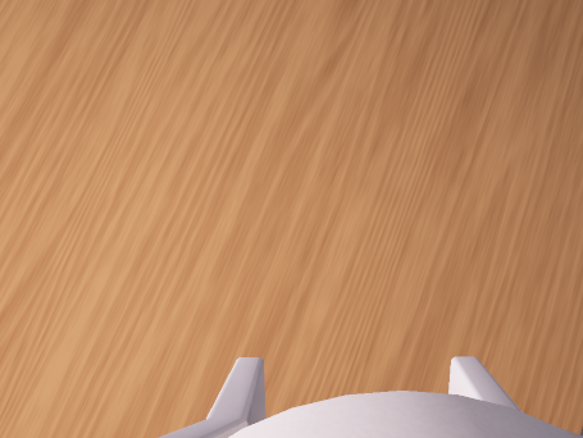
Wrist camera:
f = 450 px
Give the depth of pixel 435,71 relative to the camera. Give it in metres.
0.402

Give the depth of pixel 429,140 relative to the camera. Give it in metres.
0.385

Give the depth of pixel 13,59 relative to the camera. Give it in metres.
0.420

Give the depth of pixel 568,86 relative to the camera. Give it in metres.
0.393

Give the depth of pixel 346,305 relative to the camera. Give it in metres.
0.353

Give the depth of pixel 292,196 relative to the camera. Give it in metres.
0.378

